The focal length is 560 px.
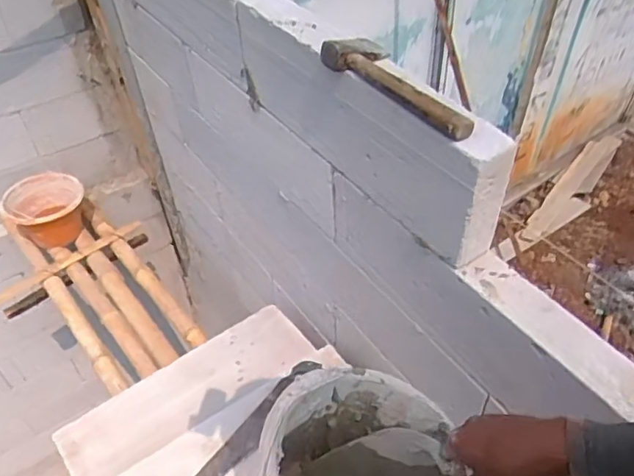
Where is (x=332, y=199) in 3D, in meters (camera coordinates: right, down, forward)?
(0.030, -0.076, 1.085)

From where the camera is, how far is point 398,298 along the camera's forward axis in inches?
40.59

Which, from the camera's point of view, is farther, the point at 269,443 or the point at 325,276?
the point at 325,276

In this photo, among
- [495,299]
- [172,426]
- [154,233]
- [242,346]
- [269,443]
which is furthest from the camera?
[154,233]

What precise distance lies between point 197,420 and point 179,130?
37.42 inches

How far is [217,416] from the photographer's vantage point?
121.4 centimetres

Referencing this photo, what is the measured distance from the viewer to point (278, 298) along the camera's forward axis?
1.668m

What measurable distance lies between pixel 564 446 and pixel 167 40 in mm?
1428

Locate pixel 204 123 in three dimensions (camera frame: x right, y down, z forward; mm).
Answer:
(-317, -322, 1585)

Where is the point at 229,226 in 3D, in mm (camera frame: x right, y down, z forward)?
(-286, -36, 1837)

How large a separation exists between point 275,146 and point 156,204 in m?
1.562

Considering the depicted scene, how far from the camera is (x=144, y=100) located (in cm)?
203.9

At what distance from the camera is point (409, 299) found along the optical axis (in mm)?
1000

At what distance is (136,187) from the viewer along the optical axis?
8.303 feet

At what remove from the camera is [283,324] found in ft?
4.895

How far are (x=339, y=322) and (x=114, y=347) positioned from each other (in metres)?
0.832

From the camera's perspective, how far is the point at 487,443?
0.496 metres

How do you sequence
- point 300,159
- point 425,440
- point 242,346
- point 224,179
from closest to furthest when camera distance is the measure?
point 425,440 < point 300,159 < point 242,346 < point 224,179

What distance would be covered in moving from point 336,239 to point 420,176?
39.2cm

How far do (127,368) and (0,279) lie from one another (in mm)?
974

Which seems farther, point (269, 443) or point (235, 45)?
point (235, 45)

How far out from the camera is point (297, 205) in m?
1.246

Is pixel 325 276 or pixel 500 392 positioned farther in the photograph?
pixel 325 276
